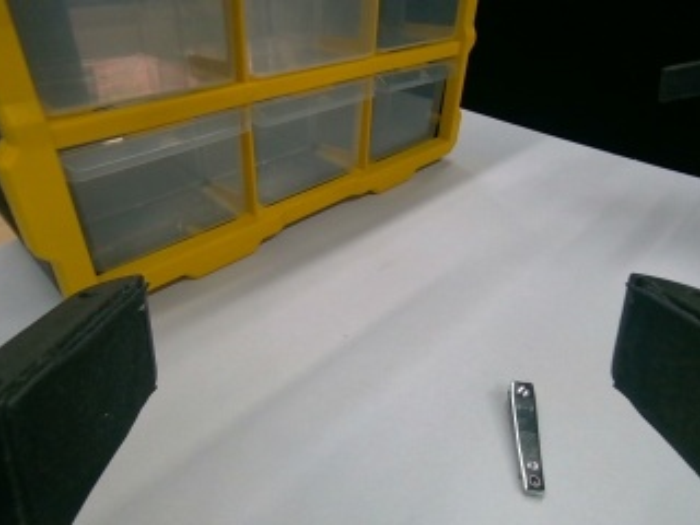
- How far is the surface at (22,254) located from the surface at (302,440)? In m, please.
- about 0.261 metres
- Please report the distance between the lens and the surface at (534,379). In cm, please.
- about 26.6 centimetres
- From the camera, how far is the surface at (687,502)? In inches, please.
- about 8.4 inches
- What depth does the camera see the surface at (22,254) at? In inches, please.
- about 13.2 inches
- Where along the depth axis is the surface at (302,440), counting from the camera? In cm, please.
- about 22.5 centimetres
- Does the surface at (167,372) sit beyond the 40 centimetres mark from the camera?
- no
